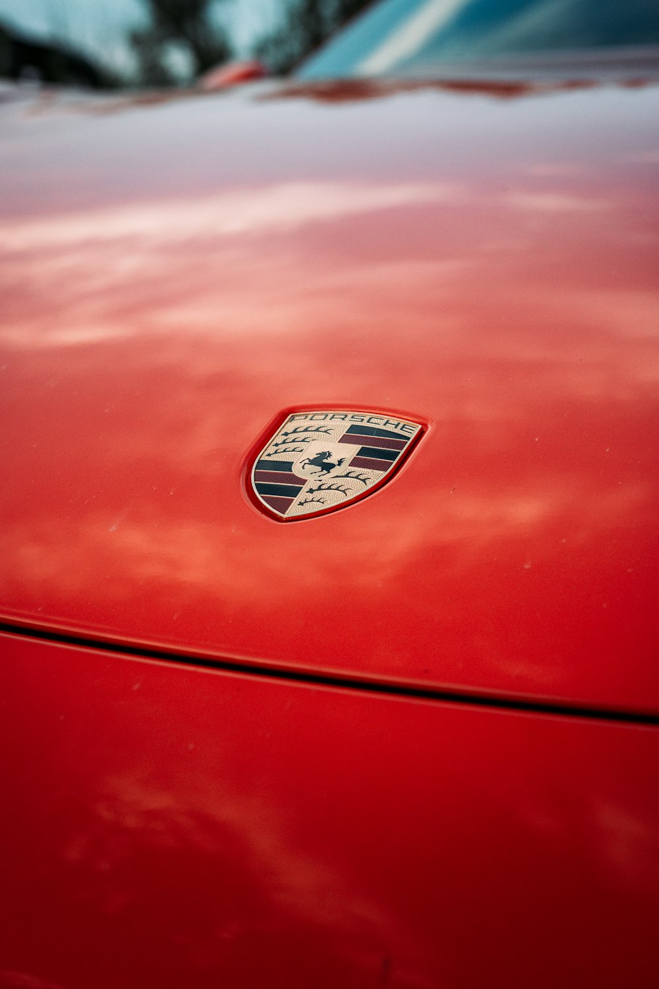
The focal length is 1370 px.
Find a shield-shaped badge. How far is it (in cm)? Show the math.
Pixel: (329, 461)
Edges: (252, 490), (420, 425)
Span in pixels = sqrt((420 - 252)^2 + (490 - 425)^2) = 180 px
Physical span: about 5.6 cm
Depth = focal length * physical span / span in pixels = 1370 * 5.6 / 180 = 42.6 cm
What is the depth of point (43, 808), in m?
0.38
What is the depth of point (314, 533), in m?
0.41
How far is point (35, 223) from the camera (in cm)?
55.0
